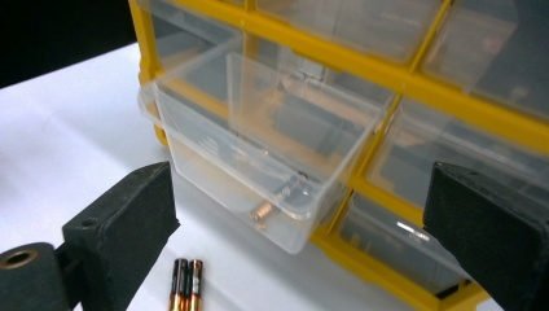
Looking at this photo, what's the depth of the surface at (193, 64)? About 18.1 centimeters
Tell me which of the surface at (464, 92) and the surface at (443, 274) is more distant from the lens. The surface at (443, 274)
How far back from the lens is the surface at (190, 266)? About 27.7 centimeters
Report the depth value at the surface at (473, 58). About 14.7 centimeters
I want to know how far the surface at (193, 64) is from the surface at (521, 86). About 18.3 centimeters
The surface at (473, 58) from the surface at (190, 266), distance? About 27.8 centimeters
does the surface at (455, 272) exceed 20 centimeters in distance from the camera Yes
